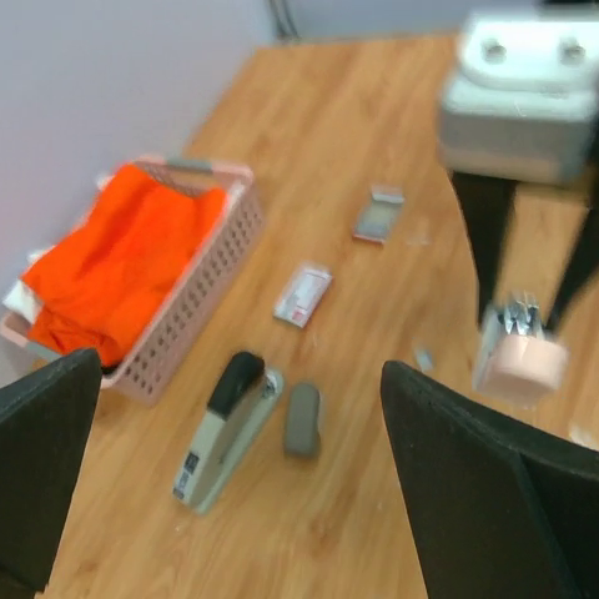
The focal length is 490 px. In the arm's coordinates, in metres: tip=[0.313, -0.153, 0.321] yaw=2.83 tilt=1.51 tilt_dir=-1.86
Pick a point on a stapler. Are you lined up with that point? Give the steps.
Stapler: at (245, 398)
Going straight down, the gripper lands at: (398, 544)
Error right in the image ≈ -0.109 m
Error up in the image ≈ 0.118 m
Image right, in the arm's axes = (cos(yaw), sin(yaw)) = (cos(2.83), sin(2.83)) = (-0.952, 0.307)
Image up, in the arm's axes = (-sin(yaw), cos(yaw)) = (-0.307, -0.952)
Move = error right * image right + error up * image up = -0.109 * (-0.952, 0.307) + 0.118 * (-0.307, -0.952) = (0.068, -0.146) m
Target = tip + move = (0.313, -0.153) + (0.068, -0.146) = (0.381, -0.299) m
Length of the move = sqrt(0.068^2 + (-0.146)^2) = 0.161 m
Lined up (within 0.02 m)? 0.161 >= 0.02, so no
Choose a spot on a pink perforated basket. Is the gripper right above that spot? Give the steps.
Pink perforated basket: at (141, 377)
Going straight down, the gripper lands at: (398, 544)
Error right in the image ≈ -0.220 m
Error up in the image ≈ 0.158 m
Image right, in the arm's axes = (cos(yaw), sin(yaw)) = (cos(2.83), sin(2.83)) = (-0.952, 0.307)
Image up, in the arm's axes = (-sin(yaw), cos(yaw)) = (-0.307, -0.952)
Move = error right * image right + error up * image up = -0.220 * (-0.952, 0.307) + 0.158 * (-0.307, -0.952) = (0.161, -0.218) m
Target = tip + move = (0.313, -0.153) + (0.161, -0.218) = (0.474, -0.371) m
Length of the move = sqrt(0.161^2 + (-0.218)^2) = 0.271 m
Lined up (within 0.02 m)? 0.271 >= 0.02, so no
